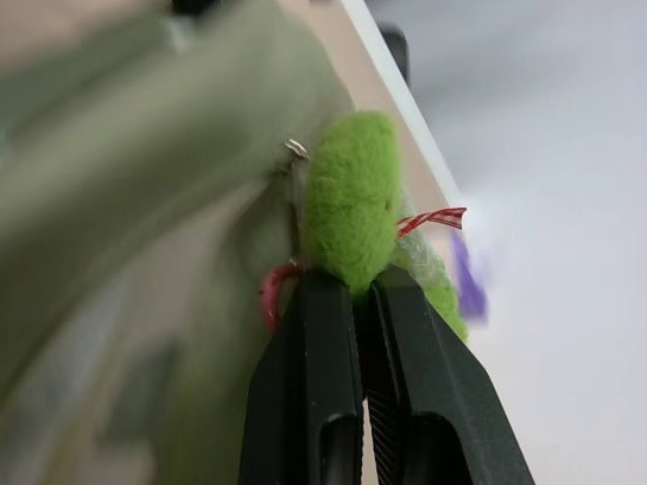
**Question:** Between point (321,288) and the plush keychain at (351,210), how far is it in meters?
**Answer:** 0.015 metres.

**Question:** Between point (488,407) and point (329,180), how far is it?
[A] 0.023 metres
[B] 0.044 metres
**Answer:** B

**Question:** Between point (355,447) and point (408,260), how far is it?
[A] 0.041 metres
[B] 0.025 metres
**Answer:** A

